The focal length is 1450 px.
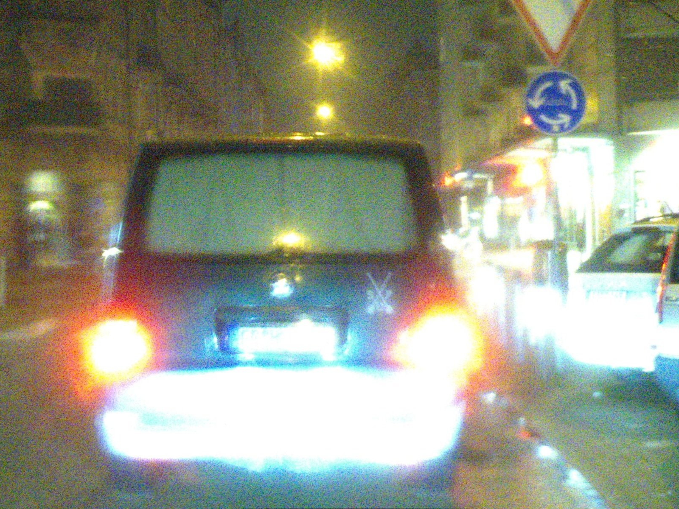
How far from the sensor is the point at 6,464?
927 cm

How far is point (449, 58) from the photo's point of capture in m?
13.4

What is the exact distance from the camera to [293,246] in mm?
6996

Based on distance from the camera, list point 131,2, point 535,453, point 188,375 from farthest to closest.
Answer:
point 131,2 → point 535,453 → point 188,375

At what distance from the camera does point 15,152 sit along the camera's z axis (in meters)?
47.0

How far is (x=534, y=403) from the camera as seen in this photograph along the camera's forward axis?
1182cm

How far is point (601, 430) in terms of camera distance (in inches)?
414

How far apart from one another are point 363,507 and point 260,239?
1.37 m

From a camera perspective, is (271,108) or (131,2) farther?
(131,2)

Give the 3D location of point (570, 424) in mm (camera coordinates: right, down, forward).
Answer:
(1710, 1248, 10746)

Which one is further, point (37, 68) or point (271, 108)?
point (37, 68)

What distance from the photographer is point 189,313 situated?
274 inches

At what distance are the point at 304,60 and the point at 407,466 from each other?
1.99 meters

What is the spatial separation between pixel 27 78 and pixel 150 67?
14.5 m

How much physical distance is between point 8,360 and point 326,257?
30.2 ft

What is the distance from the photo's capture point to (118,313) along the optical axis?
7077mm

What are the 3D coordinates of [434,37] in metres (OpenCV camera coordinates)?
(0.88, -1.99, 13.43)

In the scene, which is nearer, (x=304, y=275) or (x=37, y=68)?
(x=304, y=275)

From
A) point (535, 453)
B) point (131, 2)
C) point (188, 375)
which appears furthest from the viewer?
point (131, 2)

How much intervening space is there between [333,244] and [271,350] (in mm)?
594

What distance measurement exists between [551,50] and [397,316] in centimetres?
693

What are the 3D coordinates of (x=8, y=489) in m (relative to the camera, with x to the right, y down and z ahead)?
(-1.88, 1.32, 8.24)

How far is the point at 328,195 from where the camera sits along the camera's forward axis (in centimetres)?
710
